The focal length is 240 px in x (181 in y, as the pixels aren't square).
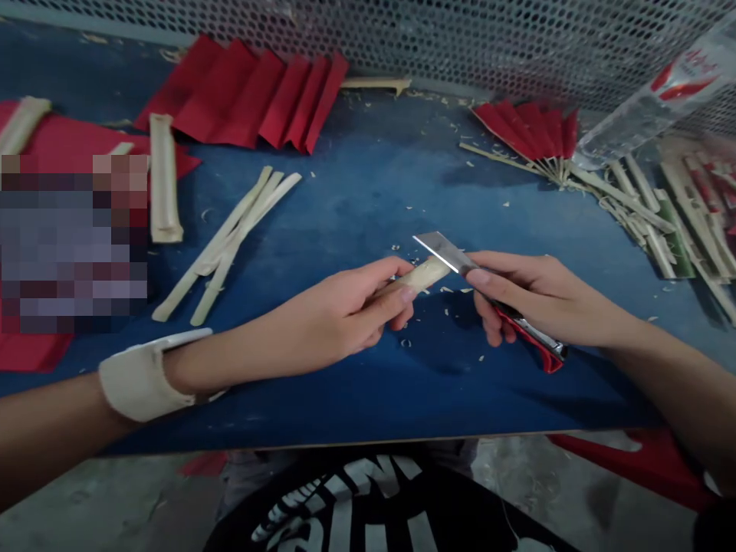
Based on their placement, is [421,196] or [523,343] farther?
[421,196]

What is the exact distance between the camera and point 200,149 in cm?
29.2

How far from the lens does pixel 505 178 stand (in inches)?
12.03

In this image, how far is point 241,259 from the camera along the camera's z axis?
0.795 ft

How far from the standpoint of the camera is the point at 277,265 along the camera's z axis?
0.791ft

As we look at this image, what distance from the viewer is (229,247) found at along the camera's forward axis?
0.242 m

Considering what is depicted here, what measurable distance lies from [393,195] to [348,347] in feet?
0.753

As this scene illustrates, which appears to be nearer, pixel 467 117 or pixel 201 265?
pixel 201 265

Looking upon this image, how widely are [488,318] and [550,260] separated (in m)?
0.077

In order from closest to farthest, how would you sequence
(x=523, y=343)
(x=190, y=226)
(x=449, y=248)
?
(x=449, y=248)
(x=523, y=343)
(x=190, y=226)

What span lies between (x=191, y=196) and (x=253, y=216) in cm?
7.1

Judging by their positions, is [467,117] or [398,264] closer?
[398,264]

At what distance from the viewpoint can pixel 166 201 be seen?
25.7 centimetres

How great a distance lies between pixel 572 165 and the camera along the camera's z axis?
0.323 meters

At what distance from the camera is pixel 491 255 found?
0.572ft

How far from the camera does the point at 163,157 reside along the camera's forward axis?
275 millimetres

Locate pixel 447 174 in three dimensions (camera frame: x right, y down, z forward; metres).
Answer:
(0.106, -0.175, 0.303)

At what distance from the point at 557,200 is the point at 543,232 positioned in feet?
0.263

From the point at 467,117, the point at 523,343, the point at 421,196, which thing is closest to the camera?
the point at 523,343

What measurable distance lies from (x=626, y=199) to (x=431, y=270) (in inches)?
14.44

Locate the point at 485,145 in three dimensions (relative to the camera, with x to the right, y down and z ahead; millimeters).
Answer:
(172, -249, 329)

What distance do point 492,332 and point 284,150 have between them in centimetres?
34.4

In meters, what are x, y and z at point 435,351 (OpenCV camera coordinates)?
(0.064, 0.093, 0.212)
